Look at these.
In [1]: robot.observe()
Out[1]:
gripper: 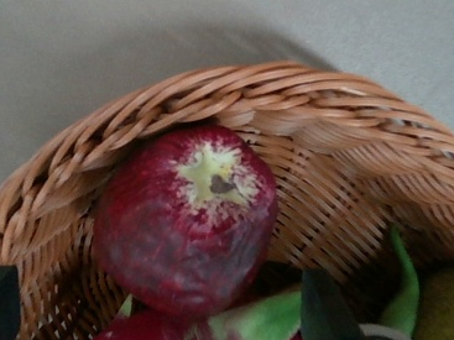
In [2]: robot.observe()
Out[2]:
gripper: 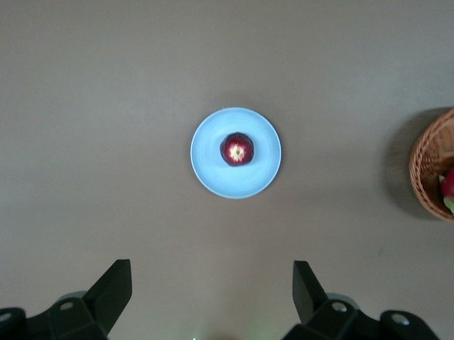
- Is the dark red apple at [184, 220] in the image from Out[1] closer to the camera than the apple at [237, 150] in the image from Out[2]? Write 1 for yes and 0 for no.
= 1
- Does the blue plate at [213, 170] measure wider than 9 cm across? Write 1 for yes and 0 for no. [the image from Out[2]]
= 1
